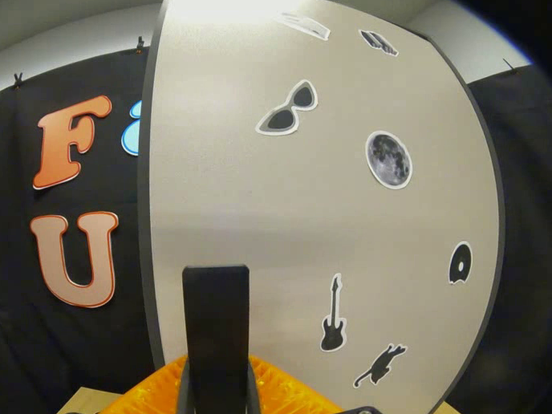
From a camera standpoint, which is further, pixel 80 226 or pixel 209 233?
pixel 80 226

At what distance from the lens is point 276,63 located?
17.5cm

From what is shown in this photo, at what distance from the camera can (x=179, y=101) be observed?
0.149m

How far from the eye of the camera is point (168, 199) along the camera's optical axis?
0.139 m

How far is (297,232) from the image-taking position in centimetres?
16.3

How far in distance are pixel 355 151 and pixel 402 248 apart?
92 mm

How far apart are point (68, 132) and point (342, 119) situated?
909mm

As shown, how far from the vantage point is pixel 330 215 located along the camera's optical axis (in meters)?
0.172

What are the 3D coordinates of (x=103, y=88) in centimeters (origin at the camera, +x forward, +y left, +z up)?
(70.5, 58.7, 53.8)

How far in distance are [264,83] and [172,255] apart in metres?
0.149

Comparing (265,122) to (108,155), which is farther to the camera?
(108,155)

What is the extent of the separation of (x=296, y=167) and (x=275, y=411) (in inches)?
6.05

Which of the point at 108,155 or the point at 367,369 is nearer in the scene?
the point at 367,369

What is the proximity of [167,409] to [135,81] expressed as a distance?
3.367 feet

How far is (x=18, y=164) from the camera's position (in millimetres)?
588

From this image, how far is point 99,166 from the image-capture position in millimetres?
663

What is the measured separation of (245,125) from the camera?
0.161 meters

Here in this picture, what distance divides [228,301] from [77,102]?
1027 mm

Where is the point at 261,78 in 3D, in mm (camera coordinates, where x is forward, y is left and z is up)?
(170, 4, 109)

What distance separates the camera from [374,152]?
18.8 cm

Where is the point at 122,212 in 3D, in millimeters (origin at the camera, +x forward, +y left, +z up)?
(663, 450, -6)
